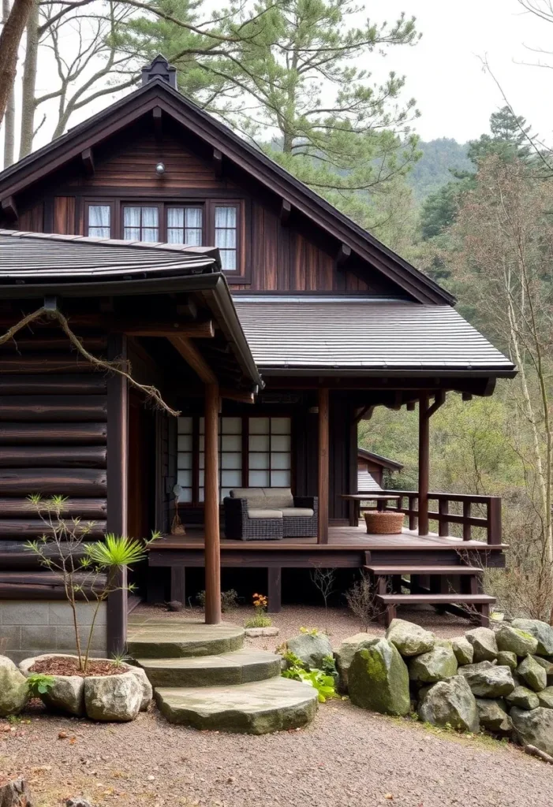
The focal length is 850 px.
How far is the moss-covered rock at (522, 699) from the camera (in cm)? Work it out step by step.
Opposite edges: (511, 692), (537, 707)
Real size ≈ 27.8 cm
Apparent size = sqrt((537 - 511)^2 + (707 - 692)^2) = 30 px
Depth = focal length * real size / apparent size = 850 * 27.8 / 30 = 787.7 cm
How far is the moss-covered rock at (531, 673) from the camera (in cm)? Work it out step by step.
Opposite edges: (520, 662), (545, 687)
Real size ≈ 34.0 cm
Apparent size = sqrt((545 - 520)^2 + (687 - 662)^2) = 35 px
Depth = focal length * real size / apparent size = 850 * 34.0 / 35 = 825.7 cm
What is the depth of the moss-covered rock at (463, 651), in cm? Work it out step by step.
Opposite edges: (458, 636), (468, 664)
Real size ≈ 27.6 cm
Apparent size = sqrt((468 - 458)^2 + (664 - 636)^2) = 30 px
Depth = focal length * real size / apparent size = 850 * 27.6 / 30 = 782.0 cm
